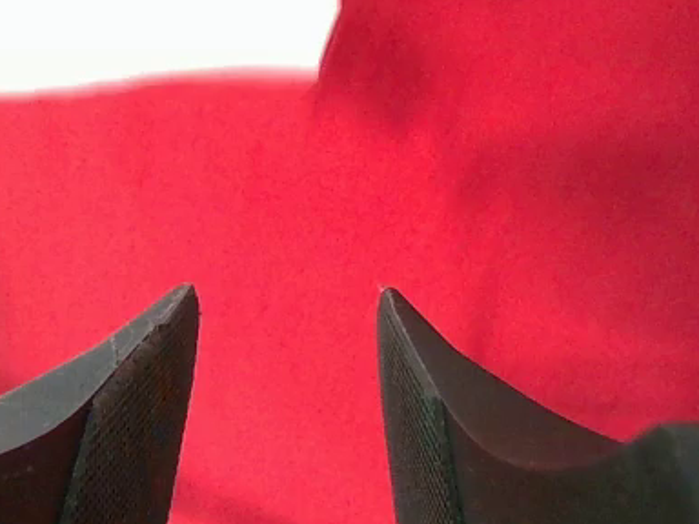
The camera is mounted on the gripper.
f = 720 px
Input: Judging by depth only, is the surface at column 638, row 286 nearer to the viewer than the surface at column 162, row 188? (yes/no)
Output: Yes
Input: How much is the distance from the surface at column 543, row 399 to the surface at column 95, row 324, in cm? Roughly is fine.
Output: ~22 cm
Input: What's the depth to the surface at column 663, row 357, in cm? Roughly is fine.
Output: ~21 cm
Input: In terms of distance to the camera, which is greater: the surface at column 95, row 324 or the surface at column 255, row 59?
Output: The surface at column 95, row 324
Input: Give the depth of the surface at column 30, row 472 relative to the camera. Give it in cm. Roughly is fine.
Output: ~6 cm
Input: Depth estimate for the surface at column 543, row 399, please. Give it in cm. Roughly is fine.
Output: ~23 cm
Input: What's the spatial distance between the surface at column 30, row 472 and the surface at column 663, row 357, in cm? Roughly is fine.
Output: ~19 cm
